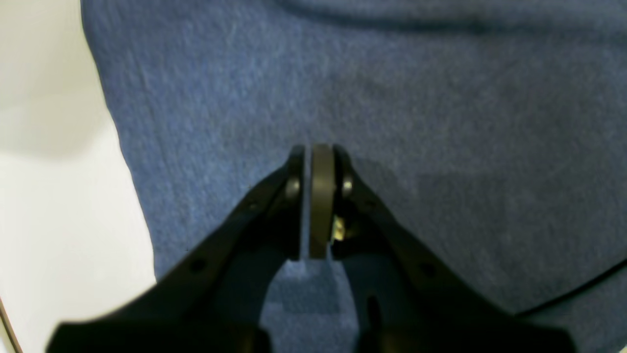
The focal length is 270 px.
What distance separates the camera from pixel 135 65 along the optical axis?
0.539 feet

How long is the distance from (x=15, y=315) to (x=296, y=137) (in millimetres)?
204

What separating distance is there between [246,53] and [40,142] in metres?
0.140

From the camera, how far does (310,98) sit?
0.162 m

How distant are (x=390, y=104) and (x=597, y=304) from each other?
0.556 ft

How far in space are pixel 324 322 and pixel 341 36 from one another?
0.172 meters

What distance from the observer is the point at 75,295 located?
0.519 ft

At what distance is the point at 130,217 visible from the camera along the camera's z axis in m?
0.161

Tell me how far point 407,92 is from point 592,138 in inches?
4.53

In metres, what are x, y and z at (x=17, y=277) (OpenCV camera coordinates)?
(-0.184, 0.060, 0.158)

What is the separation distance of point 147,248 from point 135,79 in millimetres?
104

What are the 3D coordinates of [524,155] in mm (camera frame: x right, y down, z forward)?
(123, -15, 158)

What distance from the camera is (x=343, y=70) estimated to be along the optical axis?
0.162 m

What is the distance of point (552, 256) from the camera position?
6.11 inches

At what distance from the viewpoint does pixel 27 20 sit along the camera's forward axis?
6.64 inches

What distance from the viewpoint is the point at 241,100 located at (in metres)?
0.163

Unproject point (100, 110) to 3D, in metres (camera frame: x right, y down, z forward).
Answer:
(-0.136, -0.043, 0.163)

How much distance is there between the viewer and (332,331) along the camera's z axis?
0.512 feet
